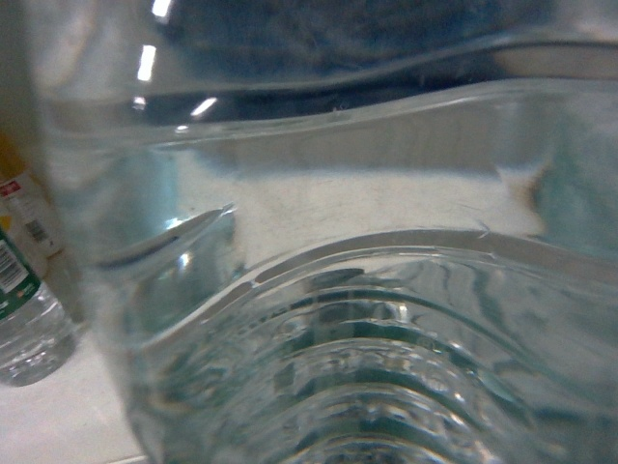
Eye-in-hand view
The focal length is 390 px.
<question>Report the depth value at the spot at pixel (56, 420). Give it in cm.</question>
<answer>That's 26.2cm.</answer>
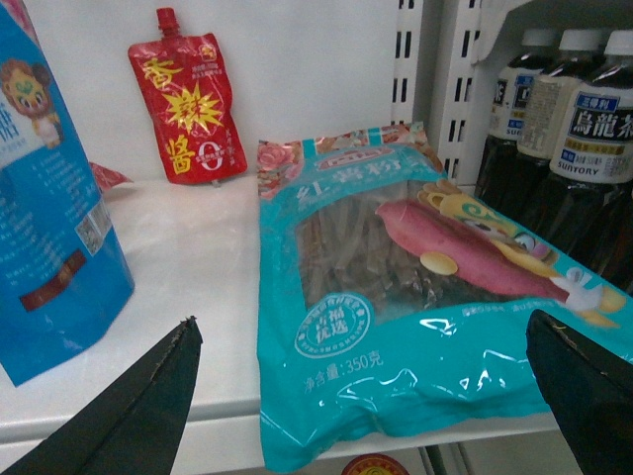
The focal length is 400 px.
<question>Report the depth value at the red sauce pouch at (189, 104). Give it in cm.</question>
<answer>That's 41.9cm.</answer>
